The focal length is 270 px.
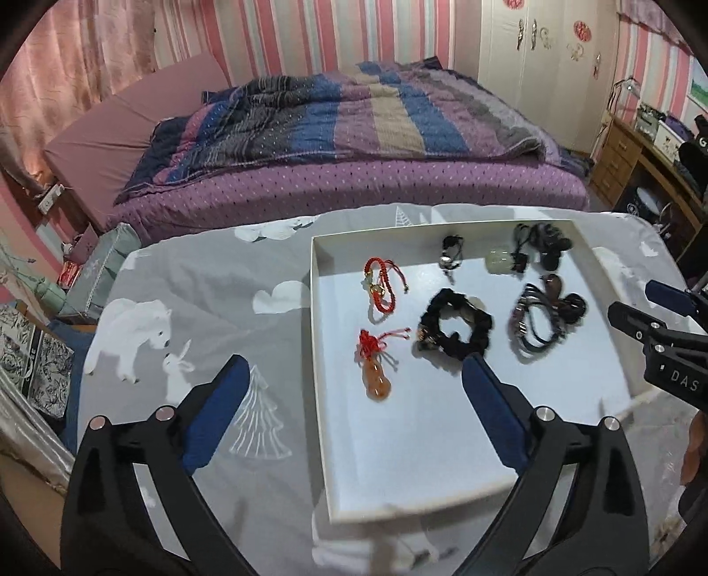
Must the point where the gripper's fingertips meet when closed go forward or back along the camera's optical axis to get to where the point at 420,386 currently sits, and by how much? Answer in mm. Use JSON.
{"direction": "forward", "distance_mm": 72}

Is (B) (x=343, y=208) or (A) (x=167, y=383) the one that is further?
(B) (x=343, y=208)

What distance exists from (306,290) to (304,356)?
0.217 ft

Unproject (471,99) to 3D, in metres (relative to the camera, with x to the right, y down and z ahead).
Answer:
(0.658, -1.021, 1.167)

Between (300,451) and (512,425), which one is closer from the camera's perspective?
(512,425)

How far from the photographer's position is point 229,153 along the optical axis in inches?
36.35

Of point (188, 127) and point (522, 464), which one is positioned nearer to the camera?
point (522, 464)

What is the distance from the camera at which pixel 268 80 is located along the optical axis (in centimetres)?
124.3

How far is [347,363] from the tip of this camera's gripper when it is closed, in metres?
0.092

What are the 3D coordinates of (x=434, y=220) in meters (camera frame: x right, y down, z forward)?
(0.094, -0.072, 0.305)

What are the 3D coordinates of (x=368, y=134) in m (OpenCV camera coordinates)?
(0.055, -0.547, 0.903)

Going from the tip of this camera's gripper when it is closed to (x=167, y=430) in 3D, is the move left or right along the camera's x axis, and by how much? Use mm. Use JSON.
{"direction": "left", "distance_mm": 52}

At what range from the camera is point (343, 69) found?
183.5 centimetres

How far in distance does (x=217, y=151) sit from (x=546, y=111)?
2.605 metres

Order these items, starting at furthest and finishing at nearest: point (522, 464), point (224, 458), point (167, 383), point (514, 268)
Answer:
point (514, 268) > point (167, 383) > point (224, 458) > point (522, 464)

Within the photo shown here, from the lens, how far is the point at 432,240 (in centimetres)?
26.6

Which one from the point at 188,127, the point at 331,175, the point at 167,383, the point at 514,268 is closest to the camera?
the point at 167,383

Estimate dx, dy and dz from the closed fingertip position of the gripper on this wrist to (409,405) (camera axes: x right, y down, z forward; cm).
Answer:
(4.4, 6.0, 6.4)

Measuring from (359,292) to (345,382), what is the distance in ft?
0.283

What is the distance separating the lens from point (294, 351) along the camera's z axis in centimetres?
22.5

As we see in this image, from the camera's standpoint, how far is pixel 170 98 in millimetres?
1222

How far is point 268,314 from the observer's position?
0.246 m

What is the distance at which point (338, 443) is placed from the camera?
0.590 feet

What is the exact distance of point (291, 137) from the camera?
0.934 m

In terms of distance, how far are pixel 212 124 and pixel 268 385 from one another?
1.413 meters

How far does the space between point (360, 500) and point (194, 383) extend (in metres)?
0.173

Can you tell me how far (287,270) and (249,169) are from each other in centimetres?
81.5
